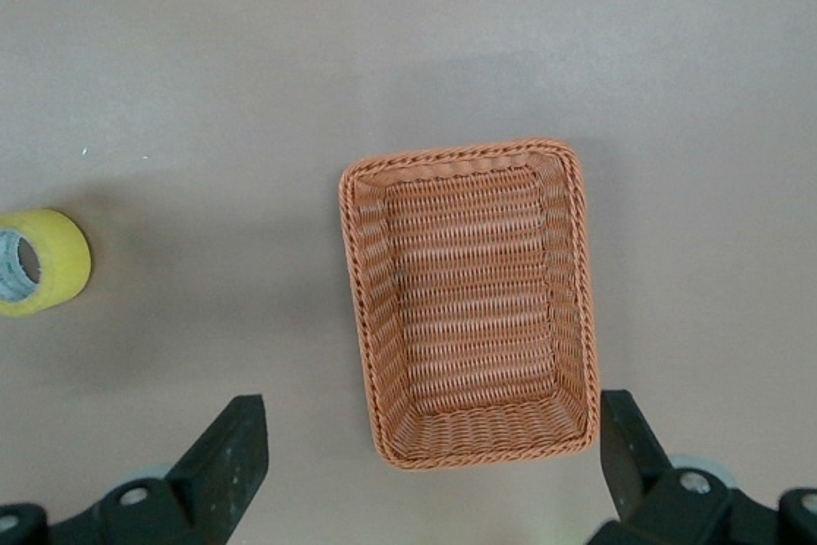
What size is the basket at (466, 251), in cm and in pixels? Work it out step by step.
Physical size ≈ 33.0 cm
Edges: (456, 148), (490, 461)
Apparent size = sqrt((490 - 456)^2 + (461 - 148)^2) = 315 px
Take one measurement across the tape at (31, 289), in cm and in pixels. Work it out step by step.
Physical size ≈ 10.6 cm
Edges: (45, 210), (45, 308)
Apparent size = 308 - 210 = 98 px
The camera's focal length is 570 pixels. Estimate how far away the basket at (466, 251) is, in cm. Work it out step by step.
Depth = focal length * physical size / apparent size = 570 * 33.0 / 315 = 59.7 cm
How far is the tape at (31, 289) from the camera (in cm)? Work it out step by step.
Depth = focal length * physical size / apparent size = 570 * 10.6 / 98 = 61.7 cm
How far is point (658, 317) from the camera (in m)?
0.643
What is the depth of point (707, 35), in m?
0.599
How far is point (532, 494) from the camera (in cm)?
67.4
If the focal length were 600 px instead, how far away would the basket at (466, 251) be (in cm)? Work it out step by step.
Depth = focal length * physical size / apparent size = 600 * 33.0 / 315 = 62.9 cm
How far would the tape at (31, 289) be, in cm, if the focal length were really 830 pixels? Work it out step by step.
Depth = focal length * physical size / apparent size = 830 * 10.6 / 98 = 89.8 cm
